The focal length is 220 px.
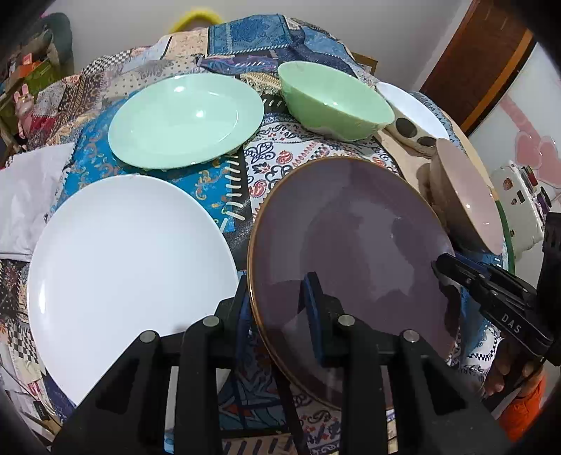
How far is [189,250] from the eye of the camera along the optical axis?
5.41 inches

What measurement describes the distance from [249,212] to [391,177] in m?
0.128

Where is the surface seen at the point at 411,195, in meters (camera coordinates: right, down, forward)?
(0.121, -0.029, 0.172)

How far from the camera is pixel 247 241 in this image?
153mm

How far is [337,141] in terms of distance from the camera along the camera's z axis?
21.1 centimetres

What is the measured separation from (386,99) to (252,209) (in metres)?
0.237

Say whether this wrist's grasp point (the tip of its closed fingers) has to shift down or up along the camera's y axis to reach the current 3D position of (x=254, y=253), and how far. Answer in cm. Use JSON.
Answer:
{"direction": "up", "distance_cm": 2.0}

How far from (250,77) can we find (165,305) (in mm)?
297

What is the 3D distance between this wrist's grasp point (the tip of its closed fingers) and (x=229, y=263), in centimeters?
3.5

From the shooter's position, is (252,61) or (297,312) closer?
(297,312)

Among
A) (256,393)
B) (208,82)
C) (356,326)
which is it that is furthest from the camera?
(208,82)

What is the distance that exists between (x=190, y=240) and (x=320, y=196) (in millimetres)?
96

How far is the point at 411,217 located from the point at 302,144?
0.407 feet

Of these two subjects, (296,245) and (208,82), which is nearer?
(296,245)

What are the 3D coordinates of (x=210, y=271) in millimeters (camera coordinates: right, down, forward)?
(-46, 30, 133)

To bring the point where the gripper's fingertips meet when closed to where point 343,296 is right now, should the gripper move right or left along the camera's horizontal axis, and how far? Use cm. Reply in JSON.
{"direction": "right", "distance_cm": 4.0}

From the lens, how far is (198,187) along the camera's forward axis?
171 millimetres

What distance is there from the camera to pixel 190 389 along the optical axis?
44 mm

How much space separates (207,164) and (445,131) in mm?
365

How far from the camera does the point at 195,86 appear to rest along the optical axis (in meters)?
0.234

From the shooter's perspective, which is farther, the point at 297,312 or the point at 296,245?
the point at 296,245

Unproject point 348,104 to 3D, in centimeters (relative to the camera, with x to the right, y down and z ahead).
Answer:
(9.1, -16.4, 24.9)

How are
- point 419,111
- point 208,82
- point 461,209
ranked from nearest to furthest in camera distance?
point 461,209
point 208,82
point 419,111

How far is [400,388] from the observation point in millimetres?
50

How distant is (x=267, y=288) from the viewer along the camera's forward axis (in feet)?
0.359

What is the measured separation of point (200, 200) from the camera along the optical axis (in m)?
0.165

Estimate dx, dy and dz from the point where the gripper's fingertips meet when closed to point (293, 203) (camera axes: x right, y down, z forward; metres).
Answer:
(0.008, -0.049, 0.008)
